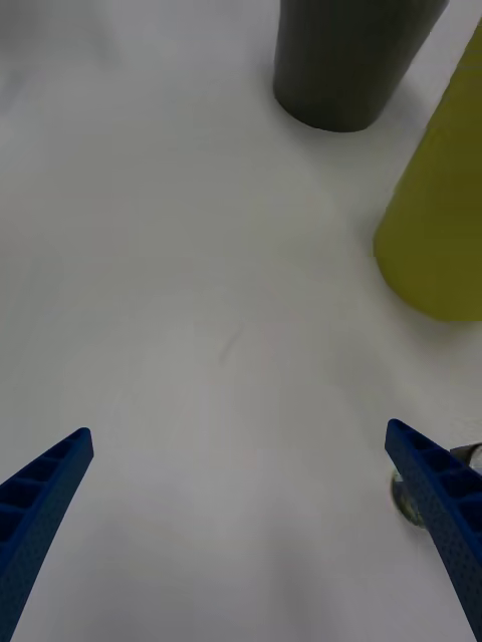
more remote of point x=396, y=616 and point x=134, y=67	point x=134, y=67
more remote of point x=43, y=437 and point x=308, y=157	point x=308, y=157
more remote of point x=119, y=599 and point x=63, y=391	point x=63, y=391
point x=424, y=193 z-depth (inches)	12
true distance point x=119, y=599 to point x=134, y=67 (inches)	23
